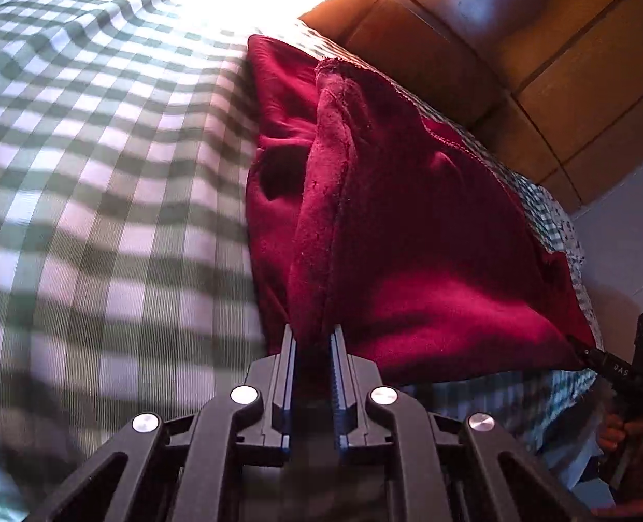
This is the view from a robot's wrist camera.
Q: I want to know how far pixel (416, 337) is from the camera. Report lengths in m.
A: 0.146 m
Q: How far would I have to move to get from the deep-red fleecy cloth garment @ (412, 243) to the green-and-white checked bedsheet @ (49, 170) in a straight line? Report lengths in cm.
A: 19.7 cm
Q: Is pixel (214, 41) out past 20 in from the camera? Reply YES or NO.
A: NO
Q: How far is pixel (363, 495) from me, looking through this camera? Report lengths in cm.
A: 12.7 cm
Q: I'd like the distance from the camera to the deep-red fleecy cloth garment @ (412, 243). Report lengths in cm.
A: 17.9 cm
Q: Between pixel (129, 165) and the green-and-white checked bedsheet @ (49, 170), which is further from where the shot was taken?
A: pixel (129, 165)
